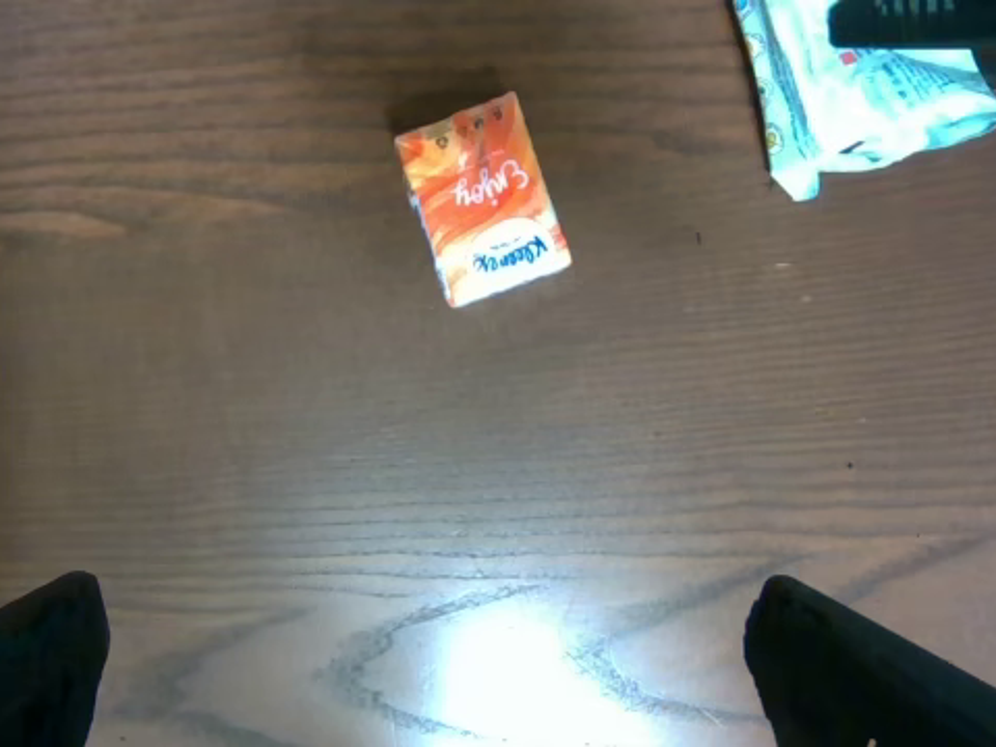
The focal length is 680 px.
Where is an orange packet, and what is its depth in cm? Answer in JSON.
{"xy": [484, 208], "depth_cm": 27.0}
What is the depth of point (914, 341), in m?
0.292
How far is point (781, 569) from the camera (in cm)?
29.8
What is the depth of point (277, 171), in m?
0.307
